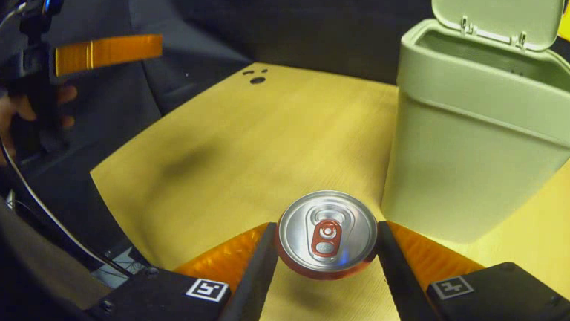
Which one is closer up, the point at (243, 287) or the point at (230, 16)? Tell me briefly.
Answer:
The point at (243, 287) is the nearer one.
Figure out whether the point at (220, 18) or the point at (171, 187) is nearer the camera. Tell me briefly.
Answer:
Closer: the point at (171, 187)
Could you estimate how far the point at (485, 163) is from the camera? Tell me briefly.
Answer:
Estimated at 0.145 m.
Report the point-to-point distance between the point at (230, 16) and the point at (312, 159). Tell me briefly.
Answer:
Approximately 0.621 m.
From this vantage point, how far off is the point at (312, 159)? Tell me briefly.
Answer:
Estimated at 0.441 m.
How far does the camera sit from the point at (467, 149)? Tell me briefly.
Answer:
Estimated at 0.149 m.
